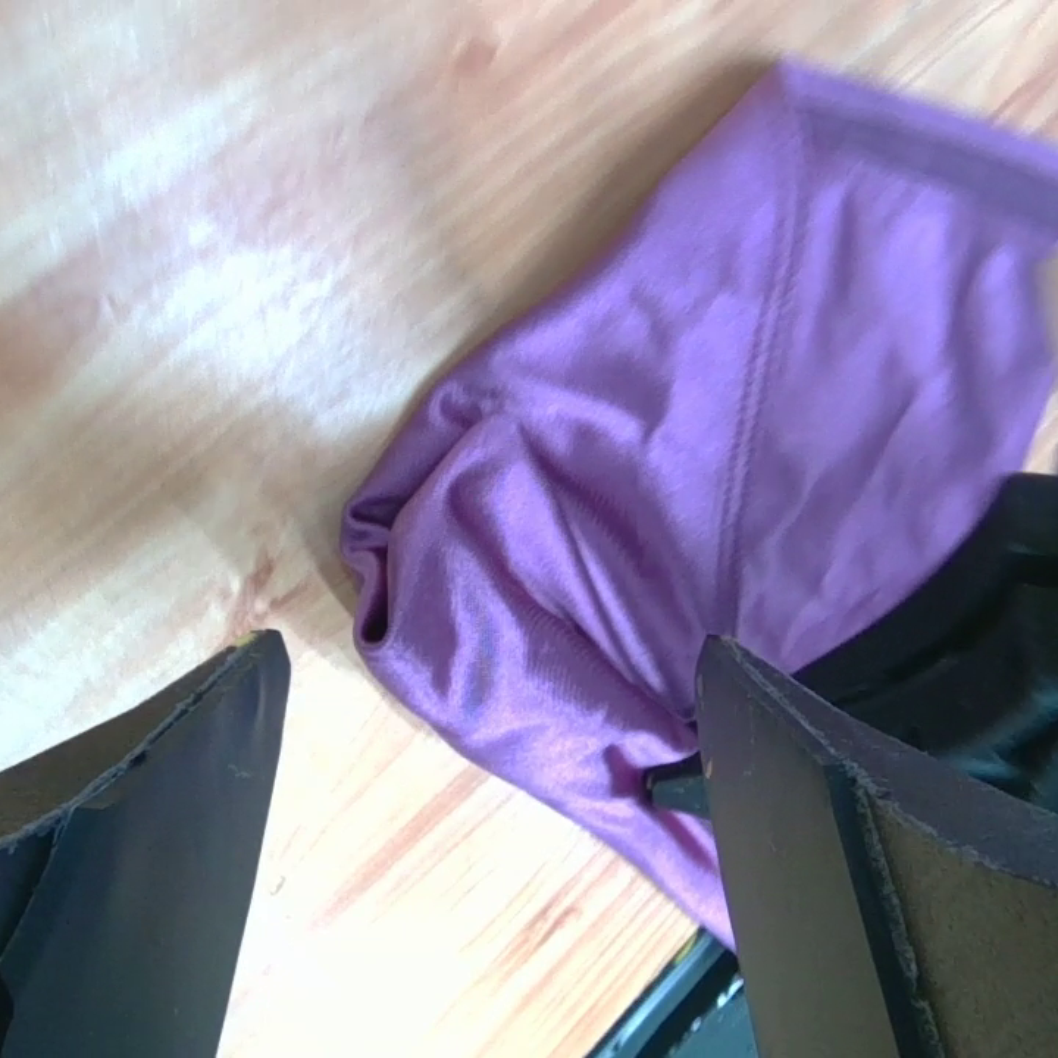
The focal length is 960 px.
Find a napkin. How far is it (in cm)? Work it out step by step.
Location: (689, 463)
Opposite edges: (506, 780), (918, 100)
Span in pixels = sqrt((918 - 506)^2 + (780 - 100)^2) = 795 px
Actual span: about 20.0 cm
Depth = focal length * actual span / span in pixels = 960 * 20.0 / 795 = 24.2 cm
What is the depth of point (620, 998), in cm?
30.2
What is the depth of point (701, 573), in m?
0.25
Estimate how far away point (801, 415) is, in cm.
25.7
